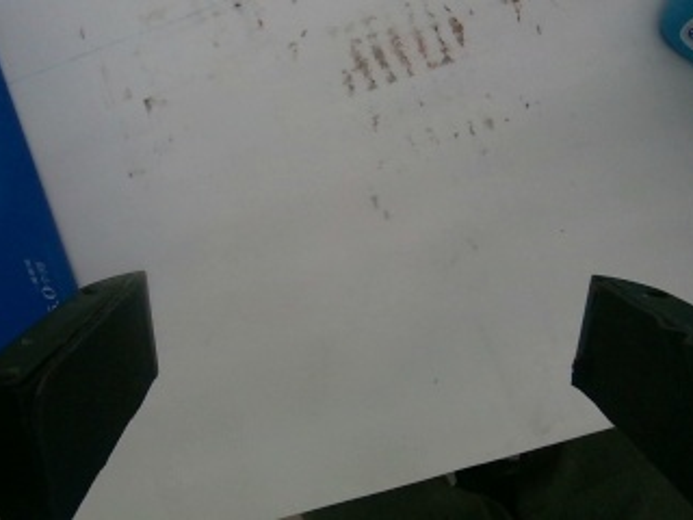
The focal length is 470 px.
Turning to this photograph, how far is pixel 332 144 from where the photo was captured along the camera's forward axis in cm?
26.9

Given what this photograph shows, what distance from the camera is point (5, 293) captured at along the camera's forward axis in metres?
0.213

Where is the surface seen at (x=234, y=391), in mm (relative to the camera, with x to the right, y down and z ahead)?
(-67, 78, 276)

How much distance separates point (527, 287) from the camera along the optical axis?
0.894 feet

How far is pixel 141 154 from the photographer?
0.269 metres

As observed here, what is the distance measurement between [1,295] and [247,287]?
12.2 cm

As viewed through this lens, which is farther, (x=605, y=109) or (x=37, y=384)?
(x=605, y=109)

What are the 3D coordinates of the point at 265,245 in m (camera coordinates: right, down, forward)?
(-0.048, -0.008, 0.272)

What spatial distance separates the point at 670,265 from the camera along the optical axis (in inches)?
10.69

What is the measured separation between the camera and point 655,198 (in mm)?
270

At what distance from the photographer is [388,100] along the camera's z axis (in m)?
0.268

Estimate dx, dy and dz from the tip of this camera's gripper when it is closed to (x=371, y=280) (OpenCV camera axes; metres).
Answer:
(0.012, 0.004, 0.159)

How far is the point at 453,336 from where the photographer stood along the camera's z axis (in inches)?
10.78

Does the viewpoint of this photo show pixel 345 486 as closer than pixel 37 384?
No

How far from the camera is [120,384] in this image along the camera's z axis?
82 mm

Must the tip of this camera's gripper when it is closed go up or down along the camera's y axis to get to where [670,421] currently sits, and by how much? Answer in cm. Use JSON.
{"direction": "down", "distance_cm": 1.8}

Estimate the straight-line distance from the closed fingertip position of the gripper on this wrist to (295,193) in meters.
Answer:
0.166

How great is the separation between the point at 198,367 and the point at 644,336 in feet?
0.800

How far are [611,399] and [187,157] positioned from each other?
0.245m

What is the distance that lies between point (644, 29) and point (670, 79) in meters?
0.031

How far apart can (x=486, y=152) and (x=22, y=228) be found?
25.7cm

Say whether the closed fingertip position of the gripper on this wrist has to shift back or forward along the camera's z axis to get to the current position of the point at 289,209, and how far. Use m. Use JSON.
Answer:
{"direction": "forward", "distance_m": 0.157}

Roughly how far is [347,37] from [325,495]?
10.48 inches

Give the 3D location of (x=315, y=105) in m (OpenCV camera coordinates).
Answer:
(-0.018, -0.089, 0.268)

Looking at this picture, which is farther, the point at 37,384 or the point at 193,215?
the point at 193,215
